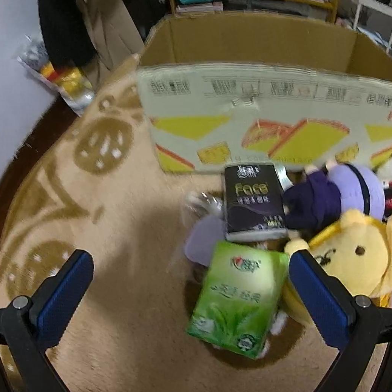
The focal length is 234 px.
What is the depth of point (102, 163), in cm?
27.0
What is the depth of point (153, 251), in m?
0.20
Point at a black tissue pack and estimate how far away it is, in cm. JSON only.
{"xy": [253, 203], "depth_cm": 17.8}
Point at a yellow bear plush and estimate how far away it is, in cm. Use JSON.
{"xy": [361, 259], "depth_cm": 10.8}
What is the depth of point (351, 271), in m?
0.11
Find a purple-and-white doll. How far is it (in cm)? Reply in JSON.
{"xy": [346, 195], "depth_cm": 16.0}
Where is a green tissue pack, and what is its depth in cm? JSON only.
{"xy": [238, 301], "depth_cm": 13.3}
